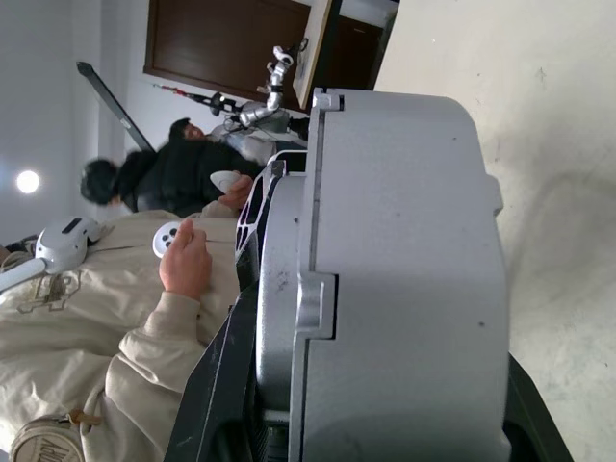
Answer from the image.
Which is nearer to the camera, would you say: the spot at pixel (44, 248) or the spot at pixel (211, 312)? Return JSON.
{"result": "spot at pixel (211, 312)"}
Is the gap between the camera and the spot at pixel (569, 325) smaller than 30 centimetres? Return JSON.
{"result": true}
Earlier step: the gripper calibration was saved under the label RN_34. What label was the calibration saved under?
RN_34
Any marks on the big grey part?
Its smooth grey surface has a few small dark specks.
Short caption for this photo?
Sideways robot-camera view of people indoors
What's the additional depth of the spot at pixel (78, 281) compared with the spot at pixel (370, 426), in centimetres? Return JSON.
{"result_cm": 56.2}
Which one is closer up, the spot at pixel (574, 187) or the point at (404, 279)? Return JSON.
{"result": "point at (404, 279)"}
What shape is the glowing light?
Round
